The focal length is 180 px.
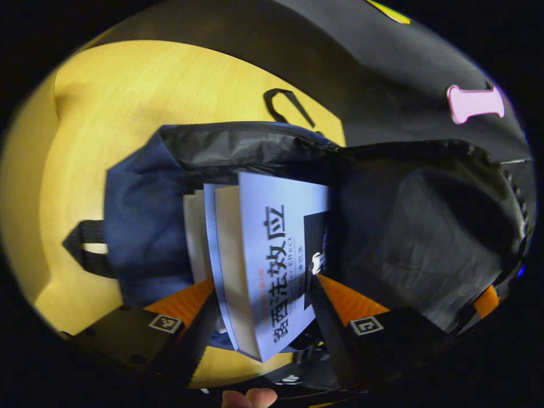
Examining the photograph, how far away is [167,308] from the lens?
7.2cm

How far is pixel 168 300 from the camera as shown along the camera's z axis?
0.081 metres

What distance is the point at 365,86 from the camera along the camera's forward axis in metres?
0.300

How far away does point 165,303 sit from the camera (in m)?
0.077

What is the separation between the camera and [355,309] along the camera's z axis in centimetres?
7.8

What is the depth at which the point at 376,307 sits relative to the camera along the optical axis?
0.075m

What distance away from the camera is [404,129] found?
342 millimetres

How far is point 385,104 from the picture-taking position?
32.2cm
